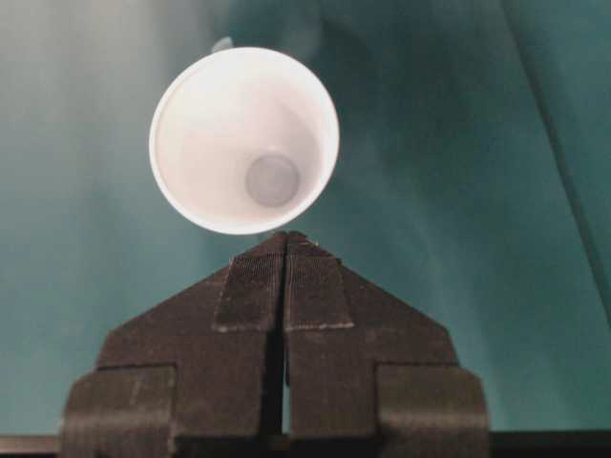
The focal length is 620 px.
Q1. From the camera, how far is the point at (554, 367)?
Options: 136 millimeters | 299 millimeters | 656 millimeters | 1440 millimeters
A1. 299 millimeters

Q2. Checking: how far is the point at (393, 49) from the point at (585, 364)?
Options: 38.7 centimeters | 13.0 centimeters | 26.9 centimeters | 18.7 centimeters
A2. 18.7 centimeters

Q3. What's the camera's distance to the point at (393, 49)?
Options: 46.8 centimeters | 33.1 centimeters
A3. 33.1 centimeters

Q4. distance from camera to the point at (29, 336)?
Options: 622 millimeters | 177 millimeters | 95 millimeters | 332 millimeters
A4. 332 millimeters

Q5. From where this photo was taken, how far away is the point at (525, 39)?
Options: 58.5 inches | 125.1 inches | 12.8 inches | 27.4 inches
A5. 12.8 inches

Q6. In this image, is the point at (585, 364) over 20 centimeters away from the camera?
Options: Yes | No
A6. Yes

